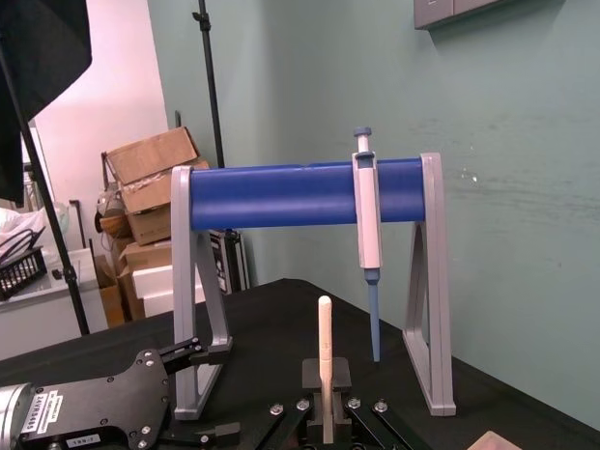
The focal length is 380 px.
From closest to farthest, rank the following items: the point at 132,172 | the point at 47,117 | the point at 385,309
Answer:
1. the point at 385,309
2. the point at 132,172
3. the point at 47,117

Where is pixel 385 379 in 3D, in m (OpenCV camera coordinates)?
(0.106, 0.192, 0.469)

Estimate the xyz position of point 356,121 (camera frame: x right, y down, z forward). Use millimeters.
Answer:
(143, -265, 976)

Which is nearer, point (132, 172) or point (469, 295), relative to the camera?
point (469, 295)

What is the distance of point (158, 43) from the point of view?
7.424 feet

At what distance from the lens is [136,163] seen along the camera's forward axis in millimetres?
1637

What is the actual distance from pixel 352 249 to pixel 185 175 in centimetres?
74.4

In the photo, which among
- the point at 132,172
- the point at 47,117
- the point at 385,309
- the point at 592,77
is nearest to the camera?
the point at 592,77

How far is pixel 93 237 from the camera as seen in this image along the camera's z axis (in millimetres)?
2347

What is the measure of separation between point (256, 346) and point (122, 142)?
2.17 metres

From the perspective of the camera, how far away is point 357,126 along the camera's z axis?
0.97 metres

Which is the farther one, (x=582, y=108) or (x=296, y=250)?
(x=296, y=250)

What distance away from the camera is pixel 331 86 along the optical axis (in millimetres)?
1026

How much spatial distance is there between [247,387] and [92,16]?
8.059ft

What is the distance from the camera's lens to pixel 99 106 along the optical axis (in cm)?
225.7

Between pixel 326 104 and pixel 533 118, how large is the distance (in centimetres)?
56.1

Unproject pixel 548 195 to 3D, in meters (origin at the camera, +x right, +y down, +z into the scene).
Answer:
(0.412, -0.049, 0.624)

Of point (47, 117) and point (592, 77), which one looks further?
point (47, 117)

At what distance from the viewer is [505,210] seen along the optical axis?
2.265 ft

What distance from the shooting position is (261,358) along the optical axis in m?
0.53

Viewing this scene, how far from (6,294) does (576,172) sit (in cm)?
129.0

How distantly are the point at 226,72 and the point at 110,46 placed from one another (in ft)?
3.75

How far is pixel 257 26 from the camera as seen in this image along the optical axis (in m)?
1.29
